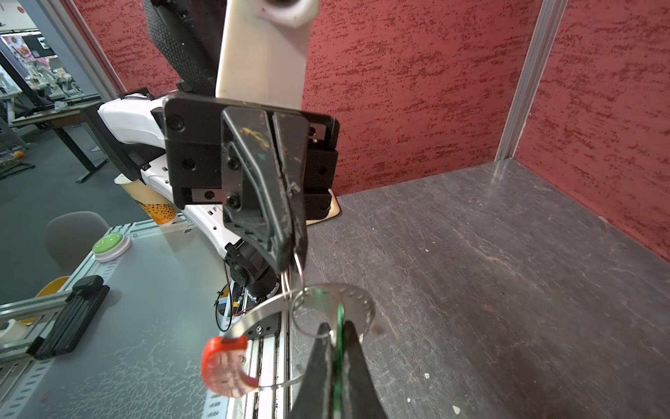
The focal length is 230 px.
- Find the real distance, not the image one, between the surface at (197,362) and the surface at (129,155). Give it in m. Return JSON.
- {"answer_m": 0.35}
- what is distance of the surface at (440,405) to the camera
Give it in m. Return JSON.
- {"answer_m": 0.33}
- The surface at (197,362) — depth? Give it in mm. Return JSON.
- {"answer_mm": 420}
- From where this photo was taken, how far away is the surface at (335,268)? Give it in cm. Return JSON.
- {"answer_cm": 53}
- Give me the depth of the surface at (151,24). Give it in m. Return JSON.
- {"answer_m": 0.17}
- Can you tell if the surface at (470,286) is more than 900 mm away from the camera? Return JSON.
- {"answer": false}
